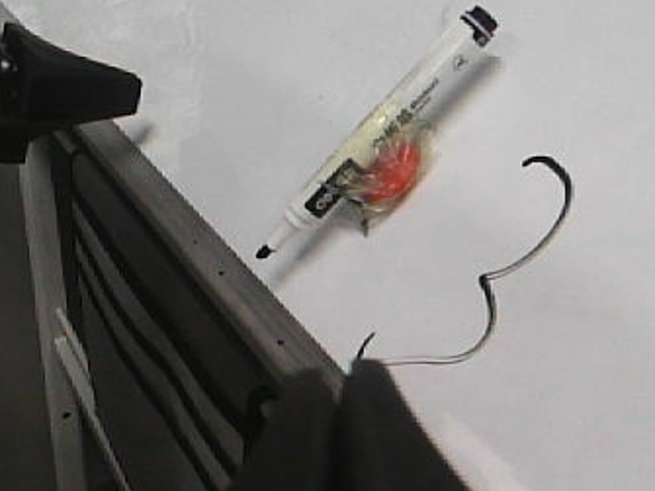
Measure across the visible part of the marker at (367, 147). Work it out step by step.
Actual size ≈ 13.7 cm
Opposite edges: (266, 257), (489, 16)
Size in pixels = √((489 − 266)² + (257 − 16)²) = 328 px
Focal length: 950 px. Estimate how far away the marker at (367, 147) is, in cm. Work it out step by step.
Distance from the camera = focal length × actual size / size in pixels = 950 × 13.7 / 328 = 39.7 cm
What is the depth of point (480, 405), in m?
0.319
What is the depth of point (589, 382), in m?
0.299
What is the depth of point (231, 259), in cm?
44.8
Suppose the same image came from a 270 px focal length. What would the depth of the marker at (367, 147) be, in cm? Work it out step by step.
Distance from the camera = focal length × actual size / size in pixels = 270 × 13.7 / 328 = 11.3 cm
